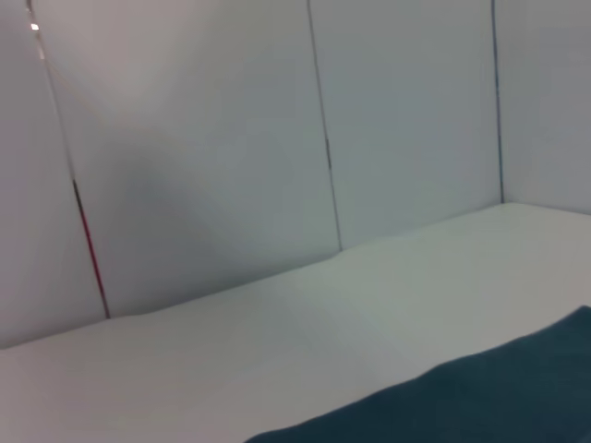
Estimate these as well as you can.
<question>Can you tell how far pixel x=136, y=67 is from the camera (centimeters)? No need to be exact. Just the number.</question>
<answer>78</answer>
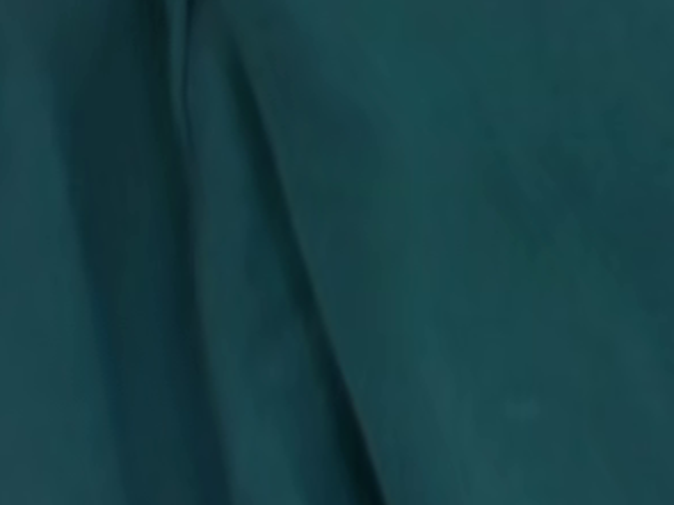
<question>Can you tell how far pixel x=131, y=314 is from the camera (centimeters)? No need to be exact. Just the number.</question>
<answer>24</answer>
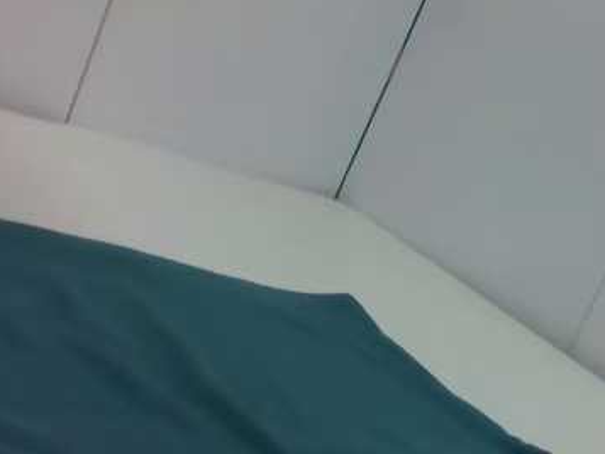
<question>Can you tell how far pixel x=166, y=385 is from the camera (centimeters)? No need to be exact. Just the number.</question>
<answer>55</answer>
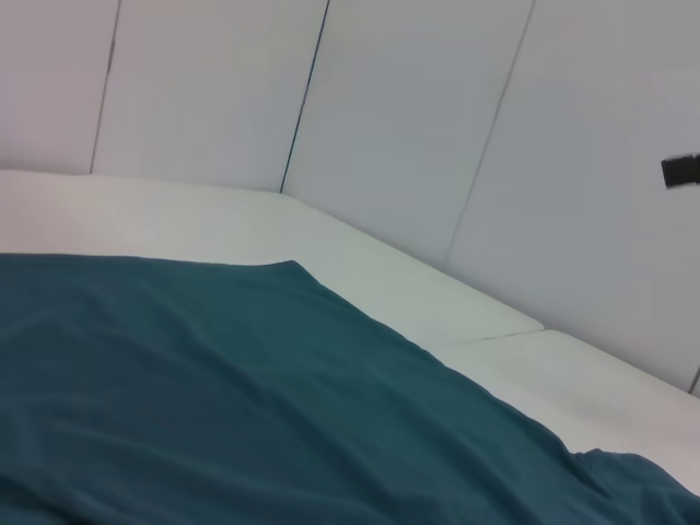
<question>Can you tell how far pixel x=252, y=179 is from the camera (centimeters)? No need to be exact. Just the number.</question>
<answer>123</answer>
